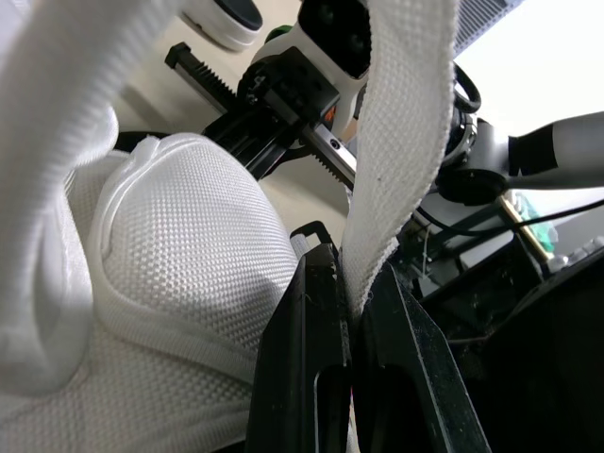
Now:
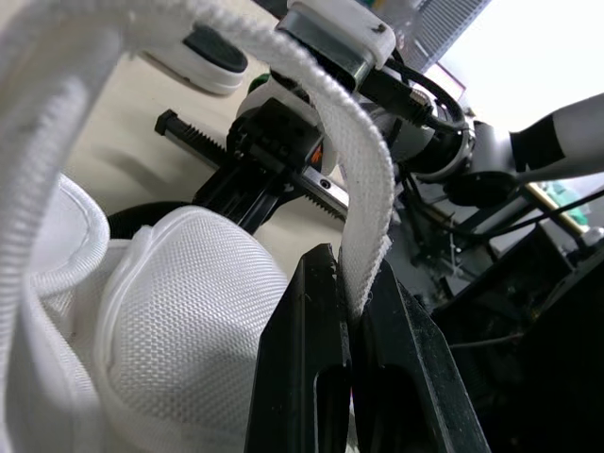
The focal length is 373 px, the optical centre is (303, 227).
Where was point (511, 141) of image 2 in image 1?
[508, 144]
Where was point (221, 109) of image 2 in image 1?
[231, 63]
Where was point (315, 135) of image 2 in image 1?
[333, 93]
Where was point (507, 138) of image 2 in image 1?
[505, 141]
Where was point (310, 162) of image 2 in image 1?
[323, 119]
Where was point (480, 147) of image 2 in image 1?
[479, 145]
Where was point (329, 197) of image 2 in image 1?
[337, 159]
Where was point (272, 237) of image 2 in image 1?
[267, 197]
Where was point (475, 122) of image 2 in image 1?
[478, 119]
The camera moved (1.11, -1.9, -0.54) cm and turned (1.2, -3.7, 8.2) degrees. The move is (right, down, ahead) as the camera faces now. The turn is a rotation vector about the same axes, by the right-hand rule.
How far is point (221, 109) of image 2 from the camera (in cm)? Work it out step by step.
Same point in image 1: (231, 63)
Lens distortion: small
Corrected for the turn = (231, 63) rotated by (-1.2, 3.7, -8.2) degrees = (235, 84)
Disparity in y = 84 - 109 = -25 px
Pixels from centre = 84 - 227 = -143 px
Depth = (focal length * move down - pixels from centre * move ahead) / disparity = (373 * (-1.9) - (-143) * (-0.54)) / (-25) = (-708.7 - 77.22) / (-25) = -785.92 / (-25) = 31.4 cm
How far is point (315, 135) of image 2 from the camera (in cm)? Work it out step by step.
Same point in image 1: (333, 93)
Lens distortion: small
Corrected for the turn = (333, 93) rotated by (-1.2, 3.7, -8.2) degrees = (338, 96)
Disparity in y = 96 - 135 = -39 px
Pixels from centre = 96 - 227 = -131 px
Depth = (focal length * move down - pixels from centre * move ahead) / disparity = (373 * (-1.9) - (-131) * (-0.54)) / (-39) = (-708.7 - 70.74) / (-39) = -779.44 / (-39) = 20.0 cm
